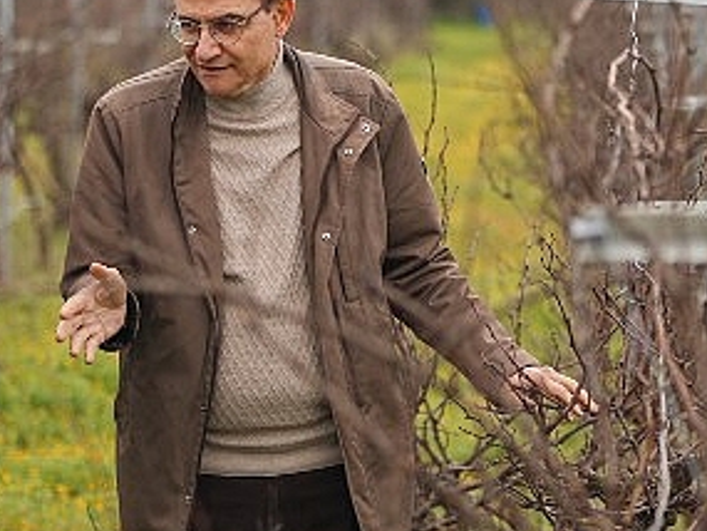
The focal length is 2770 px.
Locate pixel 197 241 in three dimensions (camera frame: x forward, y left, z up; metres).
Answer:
(4.85, 0.27, 0.04)

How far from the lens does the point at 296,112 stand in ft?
16.3

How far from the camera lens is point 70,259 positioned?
4.94 metres

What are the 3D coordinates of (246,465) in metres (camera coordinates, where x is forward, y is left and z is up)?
(4.92, 0.19, -0.36)

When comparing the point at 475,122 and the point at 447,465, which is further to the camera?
the point at 475,122

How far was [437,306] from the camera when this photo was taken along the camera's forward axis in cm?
502

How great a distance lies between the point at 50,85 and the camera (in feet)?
57.2

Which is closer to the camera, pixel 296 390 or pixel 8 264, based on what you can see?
pixel 296 390

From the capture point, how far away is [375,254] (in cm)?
494

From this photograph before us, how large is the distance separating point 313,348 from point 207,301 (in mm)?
206

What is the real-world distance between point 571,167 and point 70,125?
1560 centimetres

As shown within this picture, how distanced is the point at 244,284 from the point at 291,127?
30cm

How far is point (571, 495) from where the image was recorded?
10.6ft

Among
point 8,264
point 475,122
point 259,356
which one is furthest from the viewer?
point 475,122

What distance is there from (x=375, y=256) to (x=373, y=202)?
103 mm

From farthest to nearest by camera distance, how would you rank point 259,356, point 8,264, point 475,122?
point 475,122, point 8,264, point 259,356

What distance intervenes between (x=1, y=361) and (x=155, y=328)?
840 cm

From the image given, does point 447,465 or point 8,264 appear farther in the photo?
point 8,264

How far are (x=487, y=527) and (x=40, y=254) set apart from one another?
48.0 feet

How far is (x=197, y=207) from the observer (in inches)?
192

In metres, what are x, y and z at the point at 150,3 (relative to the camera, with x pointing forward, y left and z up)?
(22.44, 1.65, 2.13)

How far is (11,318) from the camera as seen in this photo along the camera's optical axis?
15.1 meters

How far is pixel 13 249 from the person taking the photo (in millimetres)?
18669
